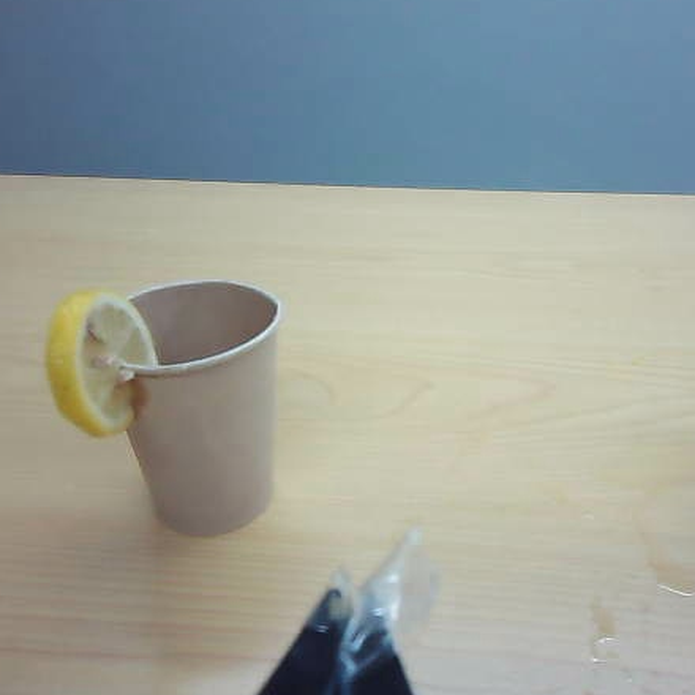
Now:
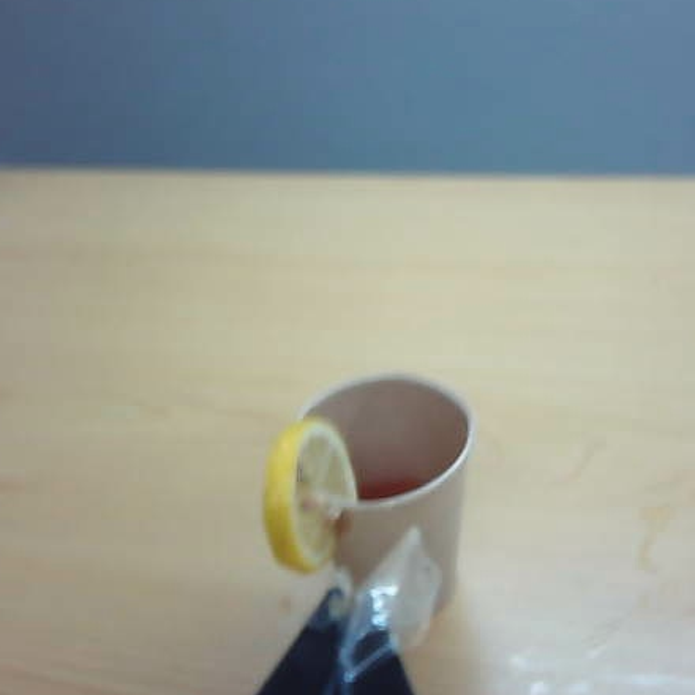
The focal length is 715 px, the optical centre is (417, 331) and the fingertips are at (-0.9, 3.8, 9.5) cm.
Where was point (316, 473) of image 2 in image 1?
[112, 340]
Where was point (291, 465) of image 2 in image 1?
[79, 317]
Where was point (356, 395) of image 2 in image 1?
[175, 298]
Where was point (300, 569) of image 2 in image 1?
[88, 428]
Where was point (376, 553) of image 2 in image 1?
[177, 435]
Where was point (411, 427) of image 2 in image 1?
[226, 326]
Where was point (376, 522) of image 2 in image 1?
[173, 392]
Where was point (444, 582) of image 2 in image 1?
[258, 489]
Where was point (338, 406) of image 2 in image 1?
[152, 309]
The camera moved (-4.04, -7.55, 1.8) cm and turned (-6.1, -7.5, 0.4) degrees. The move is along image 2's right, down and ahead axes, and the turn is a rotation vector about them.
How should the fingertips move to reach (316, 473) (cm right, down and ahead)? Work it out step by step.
Match in image 1: (112, 340)
Lens distortion: small
With the camera's turn undone = (112, 340) rotated by (6.1, 7.5, -0.4) degrees = (216, 267)
Parallax in y = 267 - 473 = -206 px
Pixels from centre = 267 - 331 = -64 px
Depth = (focal length * move down - pixels from centre * move ahead) / parallax = (715 * (-7.55) - (-64) * 1.8) / (-206) = (-5398.25 - (-115.2)) / (-206) = -5283.05 / (-206) = 25.6 cm
Right of the camera = (x - centre x) * depth / focal length = (316 - 417) * 25.6 / 715 = -3.6 cm
Down from the camera = (y - centre y) * depth / focal length = (473 - 331) * 25.6 / 715 = 5.1 cm
Offset = (right, down, depth) - fingertips = (-3.6, 5.1, 25.6) - (-0.9, 3.8, 9.5) = (-2.7, 1.3, 16.1) cm
Between the fingers? no
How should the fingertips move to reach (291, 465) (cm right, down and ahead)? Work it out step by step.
Match in image 1: (79, 317)
Lens distortion: small
With the camera's turn undone = (79, 317) rotated by (6.1, 7.5, -0.4) degrees = (185, 245)
Parallax in y = 245 - 465 = -220 px
Pixels from centre = 245 - 331 = -86 px
Depth = (focal length * move down - pixels from centre * move ahead) / parallax = (715 * (-7.55) - (-86) * 1.8) / (-220) = (-5398.25 - (-154.8)) / (-220) = -5243.45 / (-220) = 23.8 cm
Right of the camera = (x - centre x) * depth / focal length = (291 - 417) * 23.8 / 715 = -4.2 cm
Down from the camera = (y - centre y) * depth / focal length = (465 - 331) * 23.8 / 715 = 4.5 cm
Offset = (right, down, depth) - fingertips = (-4.2, 4.5, 23.8) - (-0.9, 3.8, 9.5) = (-3.3, 0.7, 14.3) cm
Between the fingers? no
